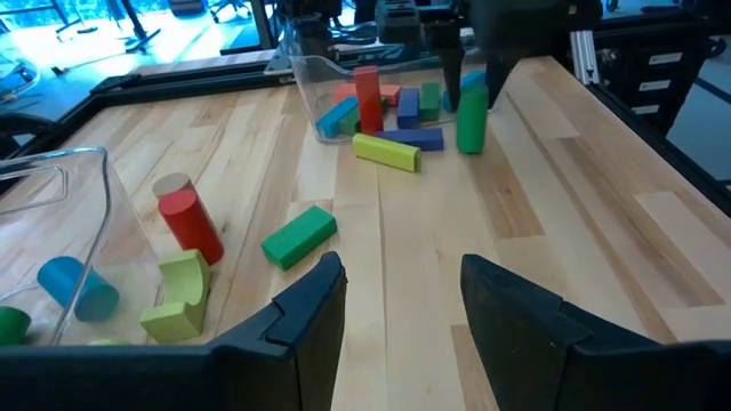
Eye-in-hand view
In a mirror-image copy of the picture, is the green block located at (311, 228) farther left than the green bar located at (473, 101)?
no

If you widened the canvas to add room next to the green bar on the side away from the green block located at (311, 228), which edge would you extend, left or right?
right

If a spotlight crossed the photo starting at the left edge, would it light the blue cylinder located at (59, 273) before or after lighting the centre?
before

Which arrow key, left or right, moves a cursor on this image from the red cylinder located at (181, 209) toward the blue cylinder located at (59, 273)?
left

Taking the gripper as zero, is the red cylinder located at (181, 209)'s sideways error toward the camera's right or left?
left

